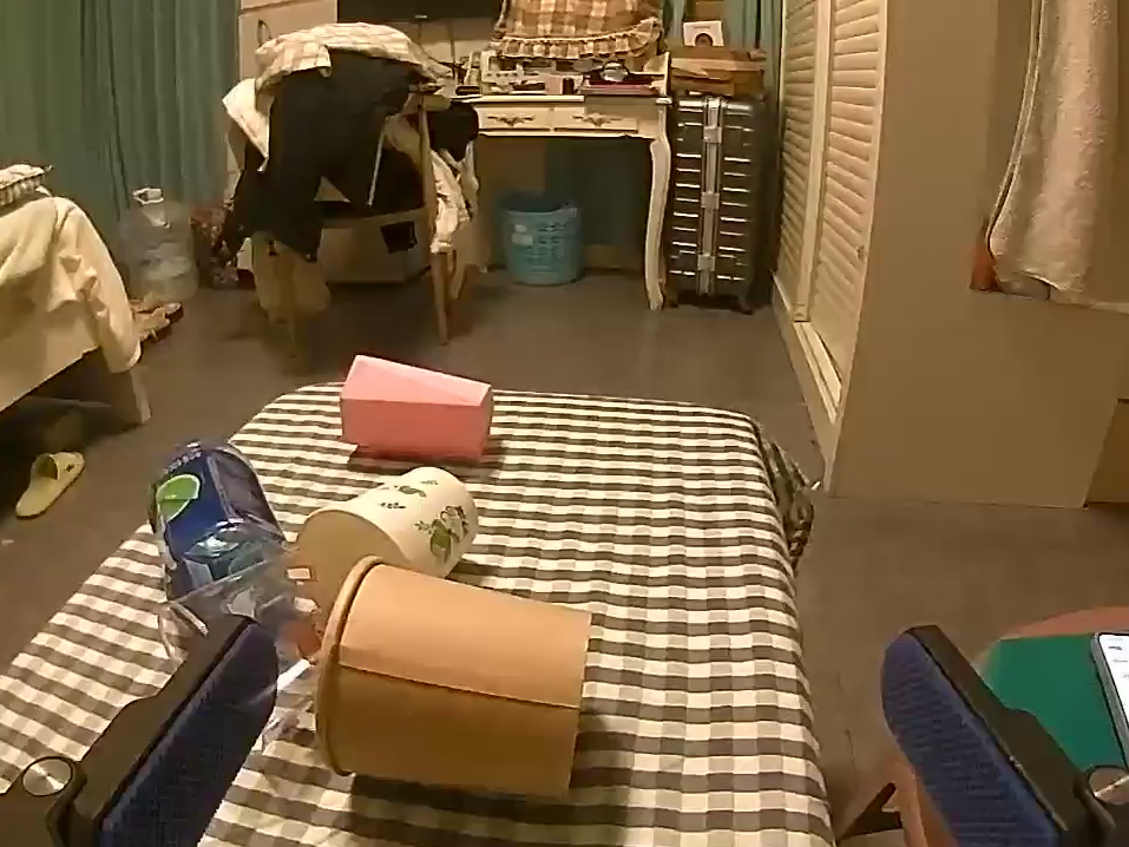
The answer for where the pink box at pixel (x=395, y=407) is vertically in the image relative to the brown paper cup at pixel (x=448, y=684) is up.
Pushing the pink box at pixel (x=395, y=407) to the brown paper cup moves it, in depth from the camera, closer
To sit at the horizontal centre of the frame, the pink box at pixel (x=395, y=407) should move right.
